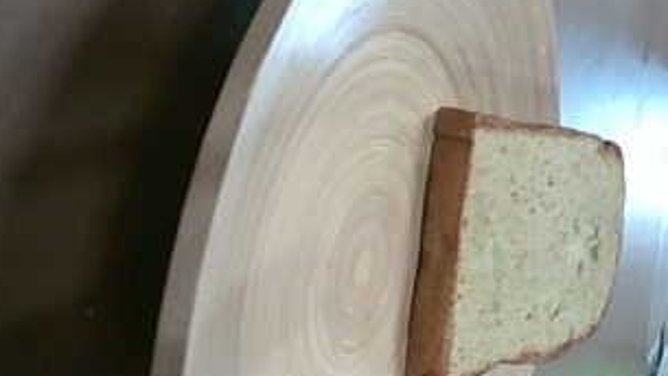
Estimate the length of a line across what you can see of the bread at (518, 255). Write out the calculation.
Real span ~ 11.0 cm
Endpoints: (505, 364), (534, 123)
Apparent span = sqrt((534 - 505)**2 + (364 - 123)**2) = 243 px
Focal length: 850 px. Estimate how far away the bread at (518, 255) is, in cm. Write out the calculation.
Depth = focal length * real span / apparent span = 850 * 11.0 / 243 = 38.5 cm
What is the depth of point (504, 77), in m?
0.39
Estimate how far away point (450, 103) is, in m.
0.36
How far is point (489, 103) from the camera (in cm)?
38.2
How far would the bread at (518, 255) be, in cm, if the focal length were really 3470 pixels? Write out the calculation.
Depth = focal length * real span / apparent span = 3470 * 11.0 / 243 = 157.1 cm
